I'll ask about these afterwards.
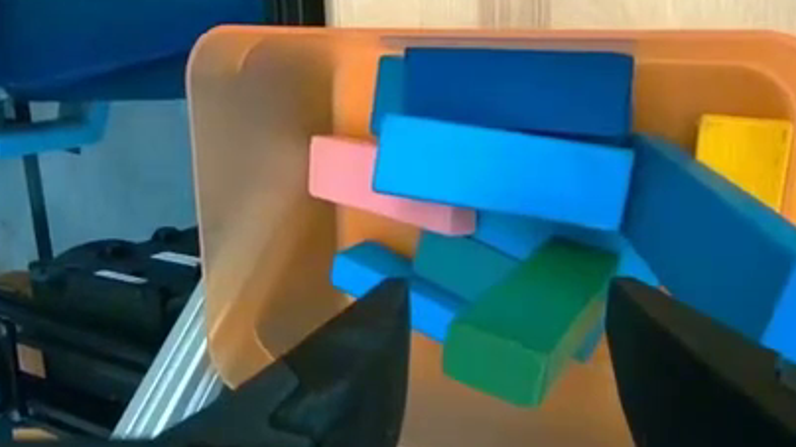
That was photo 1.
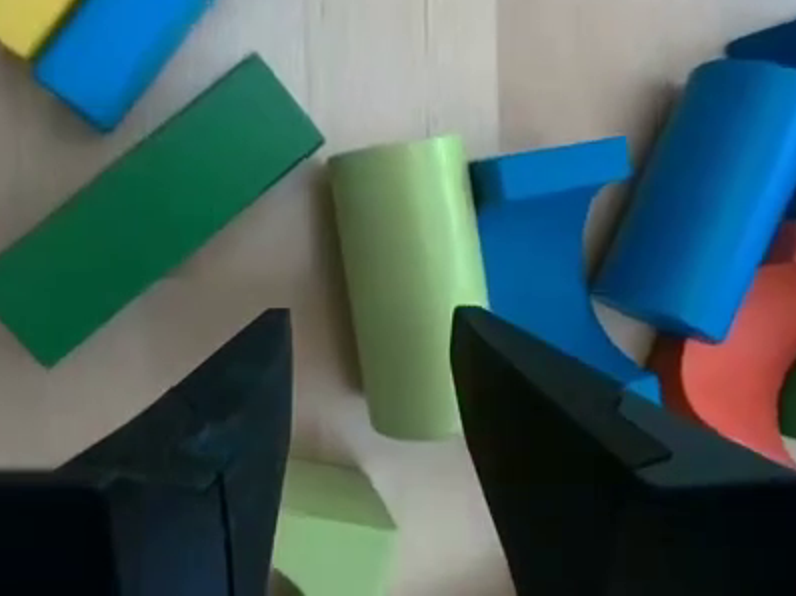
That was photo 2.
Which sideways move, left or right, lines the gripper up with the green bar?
left

